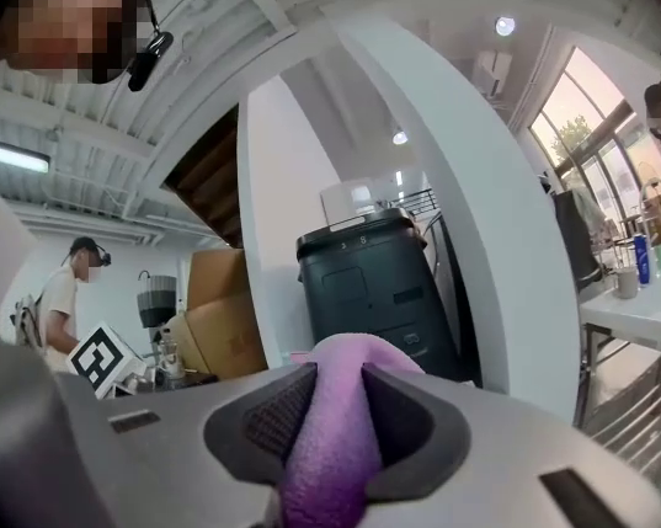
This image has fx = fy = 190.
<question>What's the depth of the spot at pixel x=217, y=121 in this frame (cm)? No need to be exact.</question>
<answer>128</answer>
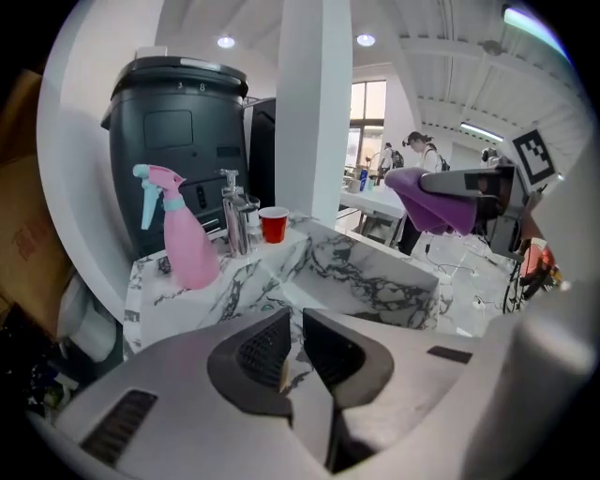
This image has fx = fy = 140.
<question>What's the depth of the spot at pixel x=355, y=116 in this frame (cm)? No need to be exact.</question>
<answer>412</answer>
